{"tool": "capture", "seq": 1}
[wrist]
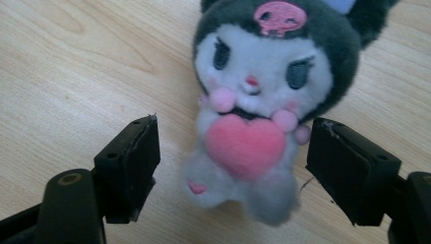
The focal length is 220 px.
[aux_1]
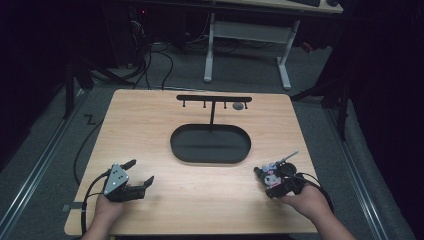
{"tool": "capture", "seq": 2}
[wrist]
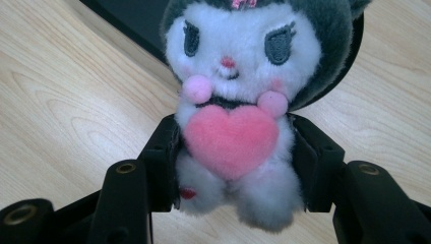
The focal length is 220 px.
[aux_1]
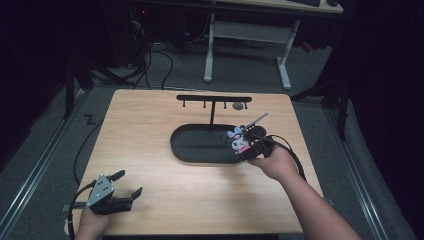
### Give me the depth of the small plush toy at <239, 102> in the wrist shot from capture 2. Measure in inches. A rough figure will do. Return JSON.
{"result_in": 3}

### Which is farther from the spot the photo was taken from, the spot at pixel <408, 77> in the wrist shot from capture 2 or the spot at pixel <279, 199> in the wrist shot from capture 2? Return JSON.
{"result": "spot at pixel <408, 77> in the wrist shot from capture 2"}

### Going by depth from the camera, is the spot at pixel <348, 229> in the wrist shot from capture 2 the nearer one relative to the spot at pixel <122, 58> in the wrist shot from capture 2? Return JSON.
{"result": true}

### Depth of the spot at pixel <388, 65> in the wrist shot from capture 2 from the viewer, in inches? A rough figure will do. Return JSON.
{"result_in": 8}

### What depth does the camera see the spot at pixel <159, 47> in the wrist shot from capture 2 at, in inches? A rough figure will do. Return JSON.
{"result_in": 8}

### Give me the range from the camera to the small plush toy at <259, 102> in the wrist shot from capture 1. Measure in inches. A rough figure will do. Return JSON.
{"result_in": 4}

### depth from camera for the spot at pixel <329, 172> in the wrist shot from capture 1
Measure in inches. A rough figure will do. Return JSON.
{"result_in": 3}

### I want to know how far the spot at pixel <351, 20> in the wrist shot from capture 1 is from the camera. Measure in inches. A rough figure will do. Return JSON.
{"result_in": 4}

